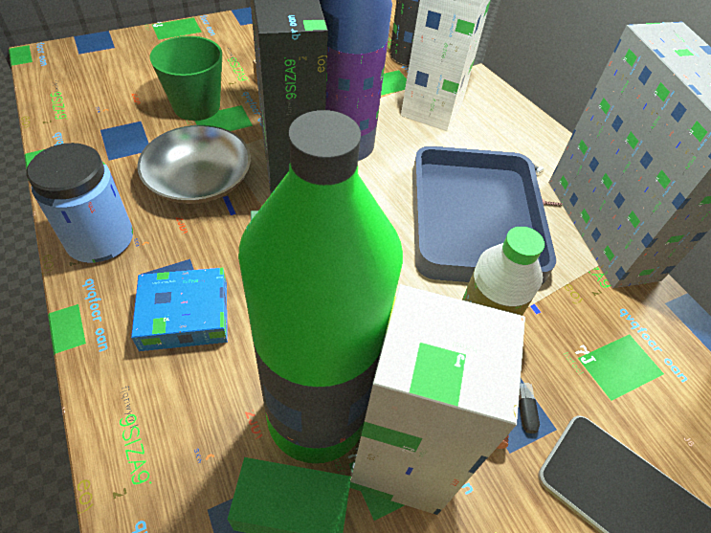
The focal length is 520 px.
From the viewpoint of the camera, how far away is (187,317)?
48.3 cm

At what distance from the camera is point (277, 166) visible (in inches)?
21.61

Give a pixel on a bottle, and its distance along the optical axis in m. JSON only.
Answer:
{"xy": [320, 291], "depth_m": 0.248}

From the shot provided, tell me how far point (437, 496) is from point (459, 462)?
7.9 centimetres

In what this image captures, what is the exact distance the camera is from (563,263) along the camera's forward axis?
23.17 inches

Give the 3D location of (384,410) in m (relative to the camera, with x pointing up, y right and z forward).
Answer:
(-0.079, 0.016, 0.291)

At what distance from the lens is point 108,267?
0.543 m

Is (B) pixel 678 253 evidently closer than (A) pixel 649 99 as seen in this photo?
No

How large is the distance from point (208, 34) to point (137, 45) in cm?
10.8

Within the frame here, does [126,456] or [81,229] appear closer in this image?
[126,456]

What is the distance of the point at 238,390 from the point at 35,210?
1.070 feet

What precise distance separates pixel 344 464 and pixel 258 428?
80 millimetres

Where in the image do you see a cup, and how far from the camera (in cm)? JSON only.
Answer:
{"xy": [189, 88], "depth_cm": 64.3}

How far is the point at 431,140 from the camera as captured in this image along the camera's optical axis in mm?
701

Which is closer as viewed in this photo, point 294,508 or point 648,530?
point 294,508

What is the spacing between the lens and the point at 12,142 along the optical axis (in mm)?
1758

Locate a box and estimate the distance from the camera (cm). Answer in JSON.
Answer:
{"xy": [286, 58], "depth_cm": 45.3}

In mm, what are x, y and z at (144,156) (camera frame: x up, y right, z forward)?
(128, -246, 605)

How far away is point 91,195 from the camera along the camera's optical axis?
0.480 meters

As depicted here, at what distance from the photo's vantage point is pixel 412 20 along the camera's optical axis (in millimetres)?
740
